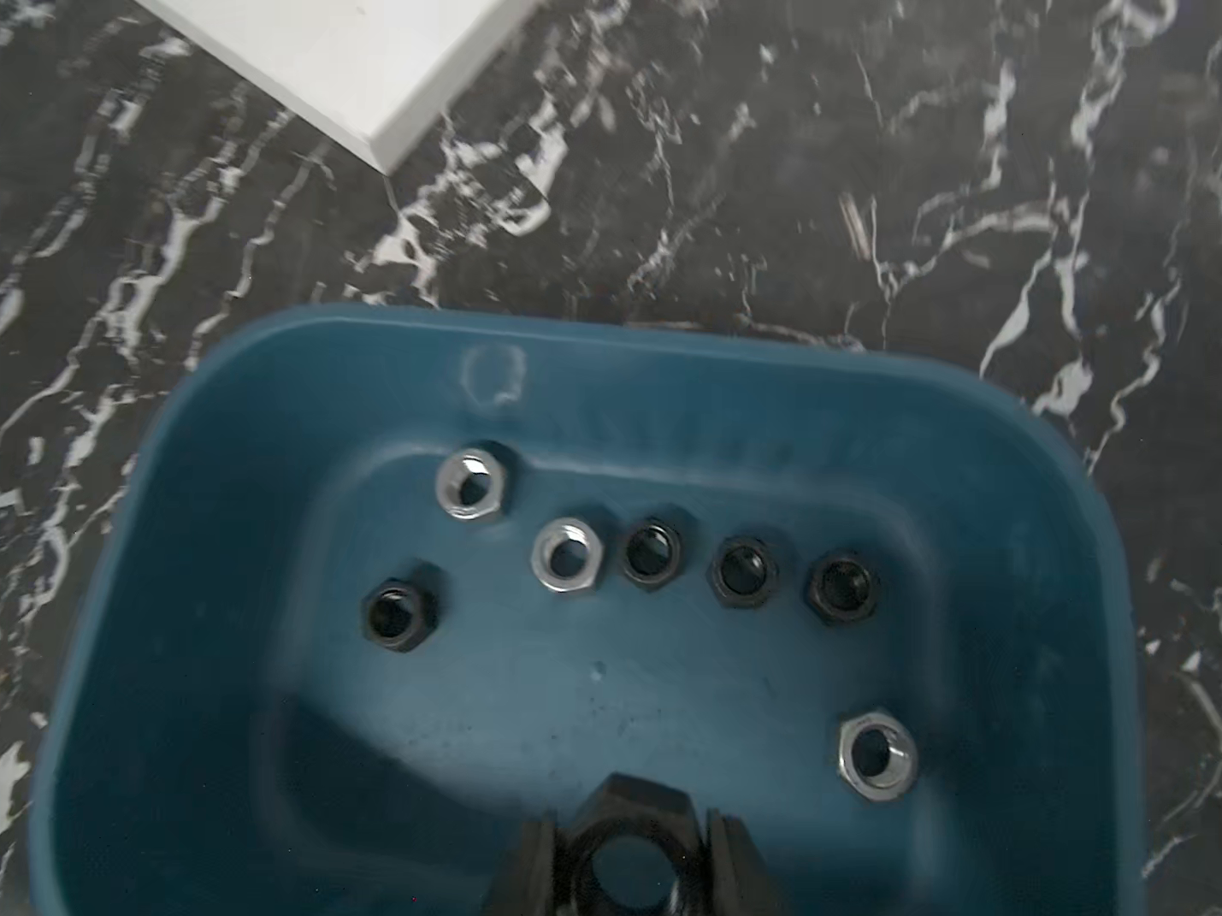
Prompt: Verify: width of the small dark hex nut at <398, 611> > 5.7 centimetres? Format: JSON
Response: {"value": false}

Prompt: What's the depth of the small dark hex nut at <398, 611> in this frame? Use centimeters. Round it. Format: JSON
Response: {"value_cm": 20}

Prompt: If I drew a straight line from the silver nut at <882, 782> to the small dark hex nut at <398, 611>, how long would it be? Use centimeters. Round it. Format: JSON
Response: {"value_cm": 16}

